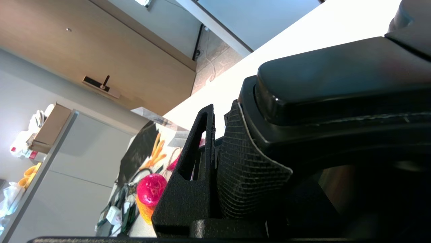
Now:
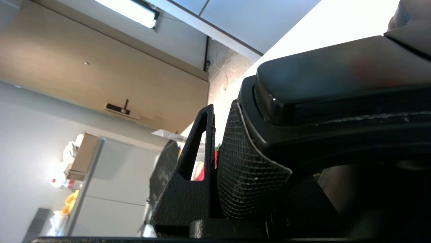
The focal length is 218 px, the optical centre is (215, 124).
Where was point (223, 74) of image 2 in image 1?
[211, 66]
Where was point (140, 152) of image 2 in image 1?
[114, 132]
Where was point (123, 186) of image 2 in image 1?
[91, 165]
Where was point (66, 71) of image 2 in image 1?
[43, 33]
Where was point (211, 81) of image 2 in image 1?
[199, 71]
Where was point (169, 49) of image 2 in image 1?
[160, 31]
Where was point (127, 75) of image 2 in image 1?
[111, 50]
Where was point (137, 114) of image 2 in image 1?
[117, 93]
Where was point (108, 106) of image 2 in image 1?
[86, 79]
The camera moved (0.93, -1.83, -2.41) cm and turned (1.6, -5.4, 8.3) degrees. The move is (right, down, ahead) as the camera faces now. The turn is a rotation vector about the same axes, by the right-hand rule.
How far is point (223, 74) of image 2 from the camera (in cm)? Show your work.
Match in image 1: (211, 66)
Lens distortion: small
Without the rotation = (211, 66) rotated by (-1.6, 5.4, -8.3) degrees = (224, 72)
Shift in y = 72 - 74 = -2 px, too small to triangulate
Depth ≈ 288.1 cm
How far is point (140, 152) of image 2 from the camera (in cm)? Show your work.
Match in image 1: (114, 132)
Lens distortion: small
Without the rotation = (114, 132) rotated by (-1.6, 5.4, -8.3) degrees = (140, 150)
Shift in y = 150 - 152 = -2 px, too small to triangulate
Depth ≈ 213.4 cm
